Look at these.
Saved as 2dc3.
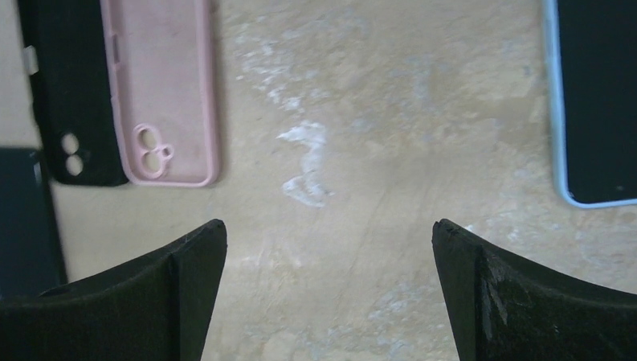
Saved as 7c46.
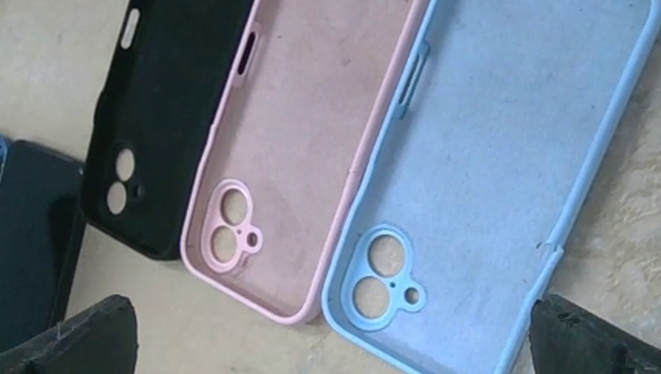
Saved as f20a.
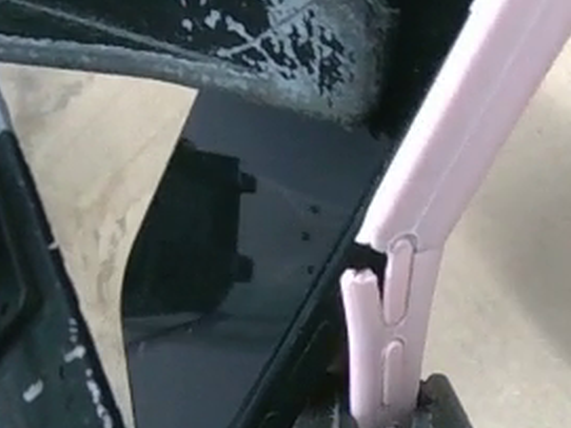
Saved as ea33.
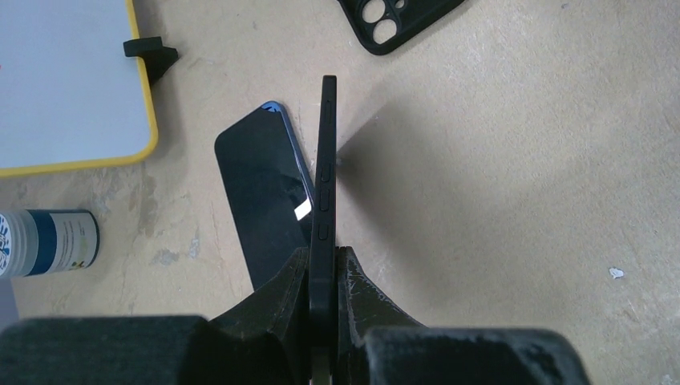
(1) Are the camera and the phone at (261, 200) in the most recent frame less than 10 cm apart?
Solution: No
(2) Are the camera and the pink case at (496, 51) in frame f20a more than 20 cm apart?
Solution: No
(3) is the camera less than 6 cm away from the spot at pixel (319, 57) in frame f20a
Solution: No
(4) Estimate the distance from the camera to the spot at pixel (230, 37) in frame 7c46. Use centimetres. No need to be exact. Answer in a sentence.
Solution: Looking through the camera, the spot at pixel (230, 37) in frame 7c46 is about 30 cm away.
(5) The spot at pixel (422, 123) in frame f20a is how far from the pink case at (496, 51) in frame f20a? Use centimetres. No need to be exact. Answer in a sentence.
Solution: The distance from the pink case at (496, 51) in frame f20a to the spot at pixel (422, 123) in frame f20a is 1 cm.
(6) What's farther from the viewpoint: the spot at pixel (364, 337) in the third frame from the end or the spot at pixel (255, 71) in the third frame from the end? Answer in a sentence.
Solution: Comparing how far the spot at pixel (364, 337) in the third frame from the end and the spot at pixel (255, 71) in the third frame from the end are from the camera, the farther is the spot at pixel (255, 71) in the third frame from the end.
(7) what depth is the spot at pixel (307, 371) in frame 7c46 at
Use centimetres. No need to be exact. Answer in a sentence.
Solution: The estimated depth of the spot at pixel (307, 371) in frame 7c46 from the camera is 27 cm.
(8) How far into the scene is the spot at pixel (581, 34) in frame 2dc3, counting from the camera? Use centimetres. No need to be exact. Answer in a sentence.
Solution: The camera is separated from the spot at pixel (581, 34) in frame 2dc3 by 18 cm.
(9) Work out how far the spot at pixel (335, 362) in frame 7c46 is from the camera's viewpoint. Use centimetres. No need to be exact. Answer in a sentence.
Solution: Seen from the camera, the spot at pixel (335, 362) in frame 7c46 lies at a depth of 26 cm.
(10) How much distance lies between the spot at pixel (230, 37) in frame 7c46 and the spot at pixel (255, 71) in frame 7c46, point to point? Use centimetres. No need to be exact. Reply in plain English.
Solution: Straight-line distance, the spot at pixel (230, 37) in frame 7c46 to the spot at pixel (255, 71) in frame 7c46: 2 cm.
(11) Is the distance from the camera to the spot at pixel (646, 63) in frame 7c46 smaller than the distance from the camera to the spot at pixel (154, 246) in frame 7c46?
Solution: Yes
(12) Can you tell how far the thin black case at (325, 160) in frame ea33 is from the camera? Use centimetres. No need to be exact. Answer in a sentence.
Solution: The camera sees the thin black case at (325, 160) in frame ea33 at a depth of 14 cm.
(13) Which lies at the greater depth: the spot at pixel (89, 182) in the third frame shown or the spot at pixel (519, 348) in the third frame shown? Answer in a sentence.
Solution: From the camera's viewpoint, the farther of the spot at pixel (89, 182) in the third frame shown and the spot at pixel (519, 348) in the third frame shown is the spot at pixel (89, 182) in the third frame shown.
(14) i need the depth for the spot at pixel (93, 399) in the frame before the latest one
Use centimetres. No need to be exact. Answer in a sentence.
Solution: The spot at pixel (93, 399) in the frame before the latest one sits 37 cm from the camera.
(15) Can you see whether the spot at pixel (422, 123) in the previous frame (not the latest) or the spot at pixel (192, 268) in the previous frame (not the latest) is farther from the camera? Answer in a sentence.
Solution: Of the pair the spot at pixel (422, 123) in the previous frame (not the latest) and the spot at pixel (192, 268) in the previous frame (not the latest), the one farther out is the spot at pixel (192, 268) in the previous frame (not the latest).
